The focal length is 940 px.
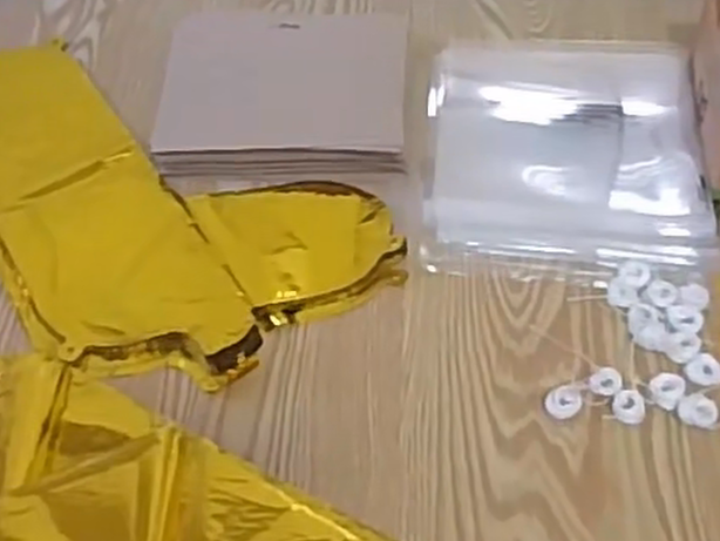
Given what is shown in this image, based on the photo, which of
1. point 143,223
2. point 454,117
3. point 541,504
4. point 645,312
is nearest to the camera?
point 541,504

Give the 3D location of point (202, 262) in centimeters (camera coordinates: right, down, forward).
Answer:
(-11.2, -0.7, 66.4)

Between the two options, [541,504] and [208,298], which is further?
[208,298]

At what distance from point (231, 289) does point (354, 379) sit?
10.8 centimetres

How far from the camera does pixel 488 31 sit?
85.3 centimetres

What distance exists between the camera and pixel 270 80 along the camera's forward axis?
0.778 meters

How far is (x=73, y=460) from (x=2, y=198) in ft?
0.848

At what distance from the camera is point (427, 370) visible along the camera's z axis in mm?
613

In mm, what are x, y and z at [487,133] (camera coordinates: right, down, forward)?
(105, -114, 769)

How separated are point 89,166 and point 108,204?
0.053 m

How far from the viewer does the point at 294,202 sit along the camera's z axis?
27.77 inches

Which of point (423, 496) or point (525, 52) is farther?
point (525, 52)

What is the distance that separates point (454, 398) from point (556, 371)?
7.0cm

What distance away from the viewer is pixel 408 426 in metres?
0.588

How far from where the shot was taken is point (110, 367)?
0.620 meters

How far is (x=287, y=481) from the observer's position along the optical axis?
1.849ft

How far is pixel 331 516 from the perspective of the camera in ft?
1.790

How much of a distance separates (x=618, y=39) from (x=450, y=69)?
0.570 ft

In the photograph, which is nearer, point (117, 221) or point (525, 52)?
point (117, 221)

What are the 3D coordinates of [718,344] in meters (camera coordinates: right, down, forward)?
(0.233, 0.047, 0.618)

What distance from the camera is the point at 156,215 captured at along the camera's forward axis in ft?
2.301

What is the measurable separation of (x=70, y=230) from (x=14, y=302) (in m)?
0.072

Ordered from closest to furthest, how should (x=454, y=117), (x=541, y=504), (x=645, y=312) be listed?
(x=541, y=504)
(x=645, y=312)
(x=454, y=117)
